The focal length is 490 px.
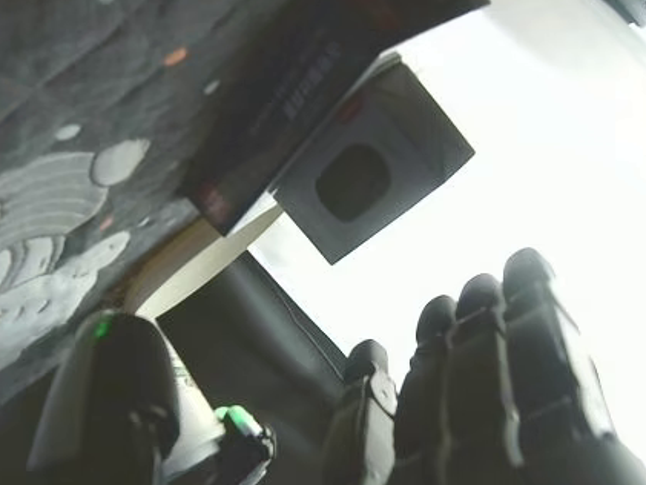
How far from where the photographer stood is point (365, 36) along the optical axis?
18.4 cm

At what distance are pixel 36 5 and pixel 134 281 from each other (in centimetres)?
25.6

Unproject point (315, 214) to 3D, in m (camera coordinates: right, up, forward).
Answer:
(-0.004, 0.016, 0.273)

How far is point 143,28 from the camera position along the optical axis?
132 millimetres

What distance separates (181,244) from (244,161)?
0.369 feet

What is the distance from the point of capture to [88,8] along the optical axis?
0.114m

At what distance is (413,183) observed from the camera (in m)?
0.223

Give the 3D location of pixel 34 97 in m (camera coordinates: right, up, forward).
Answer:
(-0.073, 0.037, 0.125)

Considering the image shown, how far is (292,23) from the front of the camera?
0.627 feet

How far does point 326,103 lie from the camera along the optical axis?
20.6 cm

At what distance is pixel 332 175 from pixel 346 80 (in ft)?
0.207

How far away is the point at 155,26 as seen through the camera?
0.443 feet

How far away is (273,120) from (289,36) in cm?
4.0

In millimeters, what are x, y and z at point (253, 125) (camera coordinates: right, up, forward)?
(-32, 55, 233)

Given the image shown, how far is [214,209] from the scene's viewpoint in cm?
28.2

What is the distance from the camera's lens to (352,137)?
0.756 ft

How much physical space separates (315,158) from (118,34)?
0.133 metres
